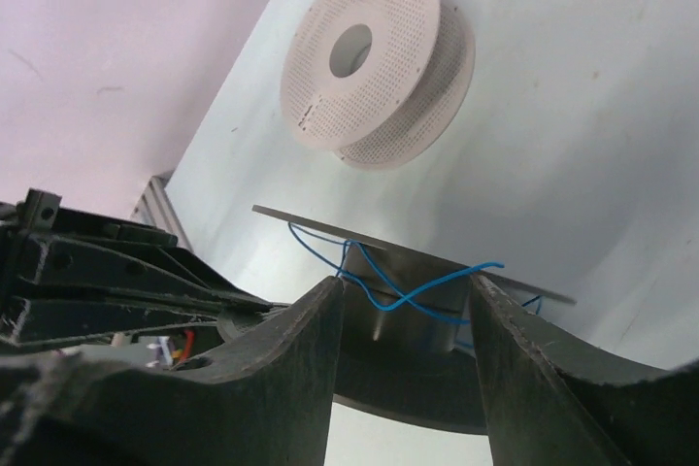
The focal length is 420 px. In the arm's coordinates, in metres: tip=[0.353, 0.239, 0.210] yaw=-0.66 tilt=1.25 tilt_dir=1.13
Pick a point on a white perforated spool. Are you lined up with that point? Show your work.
White perforated spool: at (402, 138)
Spot straight below the gripper: (557, 323)
Error right in the image ≈ -0.130 m
Error up in the image ≈ 0.188 m
Image right, in the arm's axes = (cos(yaw), sin(yaw)) = (cos(-0.66), sin(-0.66)) = (0.790, -0.613)
Image up, in the arm's axes = (-sin(yaw), cos(yaw)) = (0.613, 0.790)
Move = error right × image right + error up × image up = -0.130 × (0.790, -0.613) + 0.188 × (0.613, 0.790) = (0.013, 0.228) m
New position = tip + move = (0.353, 0.239) + (0.013, 0.228) = (0.366, 0.467) m
Distance to move = √(0.013² + 0.228²) = 0.228 m
Lined up (within 0.02 m)? 0.228 ≥ 0.02, so no
